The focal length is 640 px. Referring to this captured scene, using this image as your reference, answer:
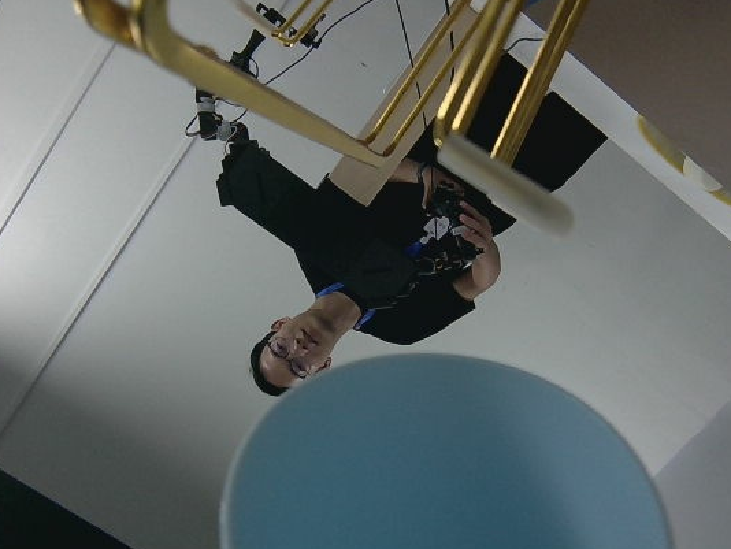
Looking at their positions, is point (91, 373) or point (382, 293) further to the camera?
point (91, 373)

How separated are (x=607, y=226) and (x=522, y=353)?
2.044ft

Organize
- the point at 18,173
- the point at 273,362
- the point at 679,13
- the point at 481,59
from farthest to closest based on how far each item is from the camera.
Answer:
the point at 18,173 > the point at 273,362 > the point at 679,13 > the point at 481,59

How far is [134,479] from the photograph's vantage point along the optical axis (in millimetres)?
2827

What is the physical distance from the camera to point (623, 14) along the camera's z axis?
431 millimetres

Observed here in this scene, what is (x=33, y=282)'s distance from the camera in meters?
2.641

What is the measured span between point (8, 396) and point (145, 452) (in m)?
0.631

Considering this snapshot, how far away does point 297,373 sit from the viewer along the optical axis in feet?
5.539

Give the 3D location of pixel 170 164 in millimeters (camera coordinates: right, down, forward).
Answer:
(-762, -427, 2512)

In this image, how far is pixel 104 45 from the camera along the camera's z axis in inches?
95.11

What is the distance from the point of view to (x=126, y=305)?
2656mm

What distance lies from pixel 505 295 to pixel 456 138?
2557 millimetres

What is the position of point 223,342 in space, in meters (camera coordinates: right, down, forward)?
(-0.597, 0.289, 2.682)

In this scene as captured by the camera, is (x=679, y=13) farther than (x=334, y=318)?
No

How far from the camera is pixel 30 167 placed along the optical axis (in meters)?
2.518

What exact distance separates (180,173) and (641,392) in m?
2.119

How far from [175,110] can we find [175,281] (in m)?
0.678

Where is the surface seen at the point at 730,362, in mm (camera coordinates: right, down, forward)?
(1544, 371, 2649)

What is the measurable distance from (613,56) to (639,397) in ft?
8.188

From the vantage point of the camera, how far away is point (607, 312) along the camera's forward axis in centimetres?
261.6

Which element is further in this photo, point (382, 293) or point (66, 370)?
point (66, 370)

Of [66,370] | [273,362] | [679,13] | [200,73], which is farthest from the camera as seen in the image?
[66,370]

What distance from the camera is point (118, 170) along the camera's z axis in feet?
8.288
